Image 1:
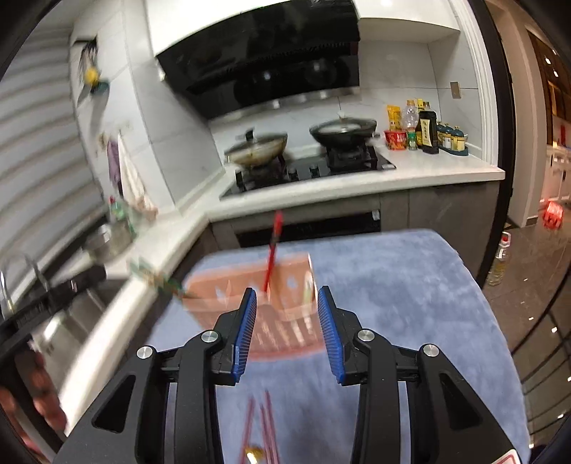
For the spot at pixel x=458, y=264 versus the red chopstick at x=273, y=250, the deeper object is the spot at pixel x=458, y=264.
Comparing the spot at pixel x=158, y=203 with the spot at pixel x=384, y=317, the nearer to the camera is the spot at pixel x=384, y=317.
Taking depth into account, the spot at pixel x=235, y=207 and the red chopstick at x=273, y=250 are 59 cm apart.
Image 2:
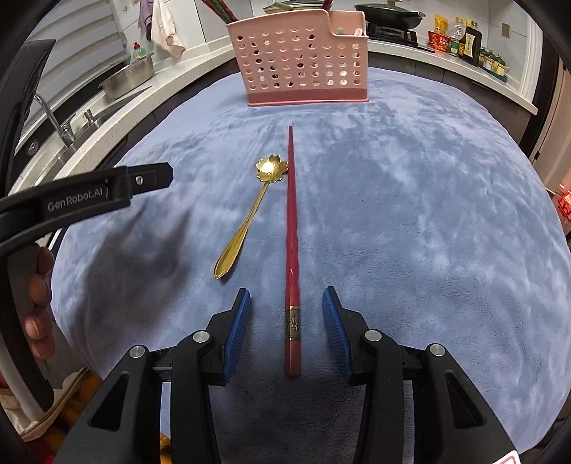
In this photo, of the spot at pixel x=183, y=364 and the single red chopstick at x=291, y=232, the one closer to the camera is the spot at pixel x=183, y=364.
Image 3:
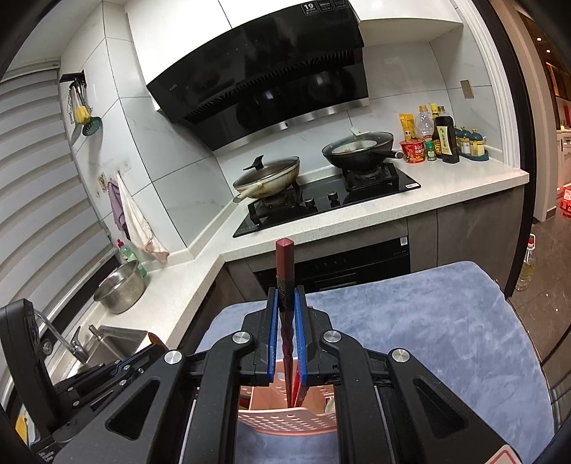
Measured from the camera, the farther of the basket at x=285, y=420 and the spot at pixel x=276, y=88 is the spot at pixel x=276, y=88.
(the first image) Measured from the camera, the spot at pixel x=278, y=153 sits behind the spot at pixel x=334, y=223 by 13 cm.
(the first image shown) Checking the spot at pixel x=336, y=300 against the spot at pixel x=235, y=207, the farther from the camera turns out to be the spot at pixel x=235, y=207.
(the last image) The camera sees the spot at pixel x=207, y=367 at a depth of 6 cm.
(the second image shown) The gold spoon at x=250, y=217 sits 16 cm from the camera.
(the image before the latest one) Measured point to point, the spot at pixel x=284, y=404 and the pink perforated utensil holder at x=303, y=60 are 35 cm apart.
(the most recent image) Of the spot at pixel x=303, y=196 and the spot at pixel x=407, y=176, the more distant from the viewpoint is the spot at pixel x=303, y=196.
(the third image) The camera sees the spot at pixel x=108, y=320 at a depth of 66 cm.
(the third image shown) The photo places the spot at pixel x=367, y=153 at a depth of 74 cm.
